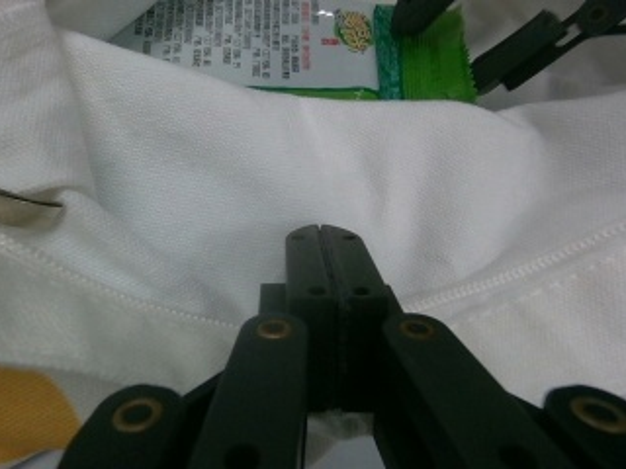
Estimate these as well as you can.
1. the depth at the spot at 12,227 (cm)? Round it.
I'd say 8 cm.
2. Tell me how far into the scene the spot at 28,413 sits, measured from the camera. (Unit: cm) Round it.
It's about 8 cm away.
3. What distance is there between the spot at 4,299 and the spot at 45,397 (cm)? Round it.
Estimated: 2 cm.
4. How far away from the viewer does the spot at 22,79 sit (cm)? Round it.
I'd estimate 8 cm.
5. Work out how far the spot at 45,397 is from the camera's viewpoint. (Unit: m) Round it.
Around 0.07 m.
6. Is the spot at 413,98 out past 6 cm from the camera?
yes
